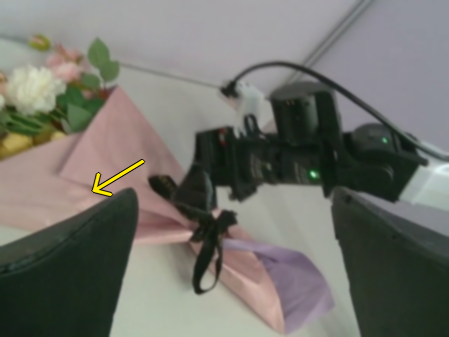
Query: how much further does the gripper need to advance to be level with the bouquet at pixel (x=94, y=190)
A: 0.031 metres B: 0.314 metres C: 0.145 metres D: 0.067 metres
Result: C
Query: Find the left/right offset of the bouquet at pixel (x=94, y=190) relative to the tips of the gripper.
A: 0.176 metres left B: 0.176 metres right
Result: A
